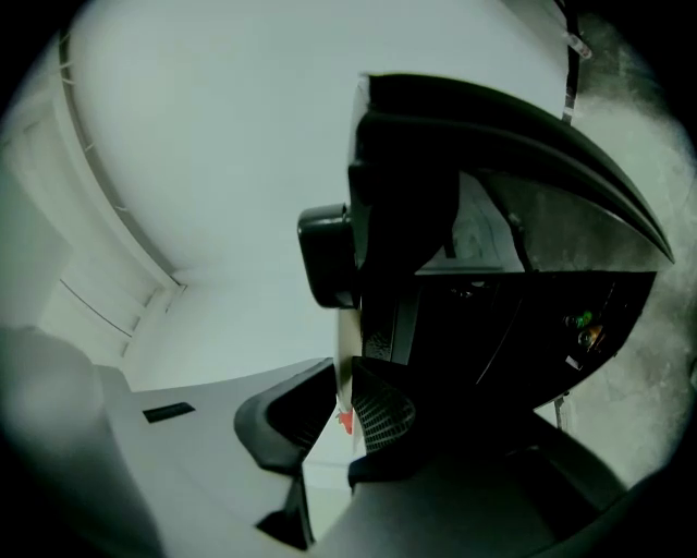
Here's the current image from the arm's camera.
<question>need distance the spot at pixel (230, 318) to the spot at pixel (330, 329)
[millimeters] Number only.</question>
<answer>668</answer>
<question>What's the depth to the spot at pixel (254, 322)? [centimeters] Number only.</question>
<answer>85.5</answer>
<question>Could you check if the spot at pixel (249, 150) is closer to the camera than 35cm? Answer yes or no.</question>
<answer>no</answer>
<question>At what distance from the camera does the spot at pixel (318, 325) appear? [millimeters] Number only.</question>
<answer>796</answer>
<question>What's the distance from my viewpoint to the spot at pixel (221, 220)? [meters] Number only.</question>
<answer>0.727</answer>
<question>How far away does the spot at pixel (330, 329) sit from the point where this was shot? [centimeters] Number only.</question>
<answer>77.5</answer>
